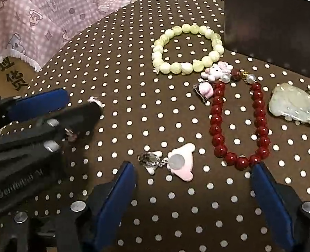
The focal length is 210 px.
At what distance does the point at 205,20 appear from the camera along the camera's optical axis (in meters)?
0.208

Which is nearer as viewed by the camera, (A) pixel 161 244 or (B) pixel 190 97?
(A) pixel 161 244

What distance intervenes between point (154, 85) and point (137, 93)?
0.051 ft

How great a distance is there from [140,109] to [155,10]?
154 millimetres

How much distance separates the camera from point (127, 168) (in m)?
0.108

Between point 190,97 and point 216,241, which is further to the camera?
point 190,97

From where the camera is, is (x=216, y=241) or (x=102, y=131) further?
(x=102, y=131)

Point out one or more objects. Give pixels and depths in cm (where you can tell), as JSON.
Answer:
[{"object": "red bead bracelet", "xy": [238, 124]}, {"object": "dark metal box", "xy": [307, 45], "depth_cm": 12.0}, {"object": "pink clip-on earring", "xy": [179, 162], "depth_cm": 12.7}]

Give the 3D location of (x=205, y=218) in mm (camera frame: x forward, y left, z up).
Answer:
(112, -27, -53)

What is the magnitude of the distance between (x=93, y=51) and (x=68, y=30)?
0.718 metres

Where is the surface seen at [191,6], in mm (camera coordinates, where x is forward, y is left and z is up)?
(230, -40, 147)

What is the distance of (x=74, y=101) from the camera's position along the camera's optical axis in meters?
0.186

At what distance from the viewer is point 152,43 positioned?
0.667 ft

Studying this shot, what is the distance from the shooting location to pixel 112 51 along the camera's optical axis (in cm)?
21.2

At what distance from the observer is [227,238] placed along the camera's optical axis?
102 mm

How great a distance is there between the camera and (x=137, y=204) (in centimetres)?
12.6

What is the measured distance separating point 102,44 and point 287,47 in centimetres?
18.9

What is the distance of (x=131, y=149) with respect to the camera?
0.482 feet
